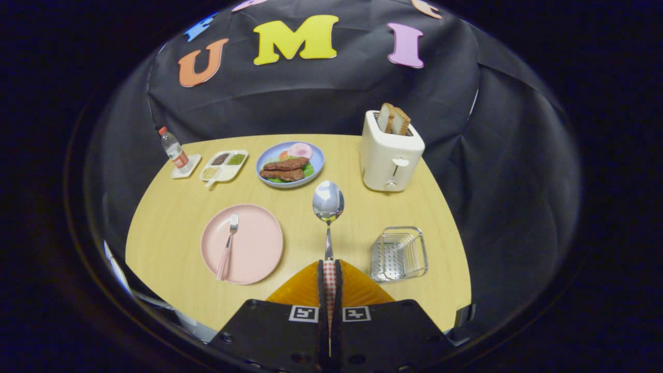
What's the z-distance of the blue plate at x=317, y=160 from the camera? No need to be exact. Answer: 49 cm
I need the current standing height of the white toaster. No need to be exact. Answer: 17 cm
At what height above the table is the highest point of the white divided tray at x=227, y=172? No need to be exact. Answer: 2 cm
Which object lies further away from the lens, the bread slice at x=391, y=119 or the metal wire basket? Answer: The bread slice
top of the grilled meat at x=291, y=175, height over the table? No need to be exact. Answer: 4 cm
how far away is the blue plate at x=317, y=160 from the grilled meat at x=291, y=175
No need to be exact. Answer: 12 cm
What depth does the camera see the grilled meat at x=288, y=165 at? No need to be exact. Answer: 43 cm
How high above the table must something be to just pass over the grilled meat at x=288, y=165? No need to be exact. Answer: 5 cm
